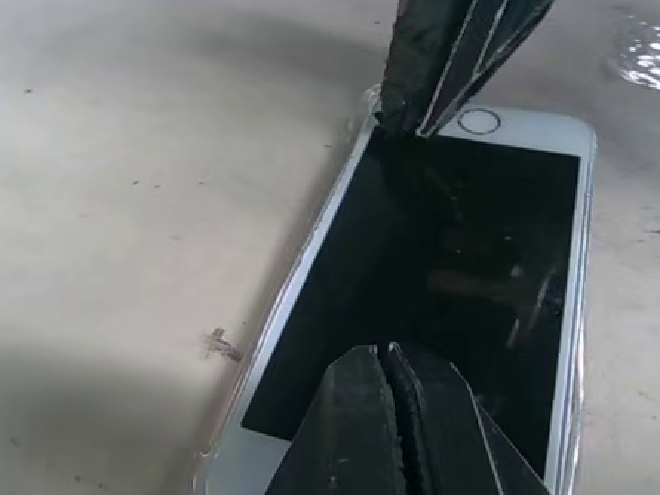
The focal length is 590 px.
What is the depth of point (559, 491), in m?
0.100
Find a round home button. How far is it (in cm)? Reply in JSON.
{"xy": [479, 122], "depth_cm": 15.2}
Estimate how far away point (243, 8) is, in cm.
17.1
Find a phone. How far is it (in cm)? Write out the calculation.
Pixel: (445, 243)
Endpoints: (269, 316), (580, 334)
Size in the image = sqrt((580 - 269)^2 + (334 - 316)^2) = 312 px
Actual size: about 6.4 cm
Depth = focal length * actual size / size in the image = 590 * 6.4 / 312 = 12.1 cm
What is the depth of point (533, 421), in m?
0.108
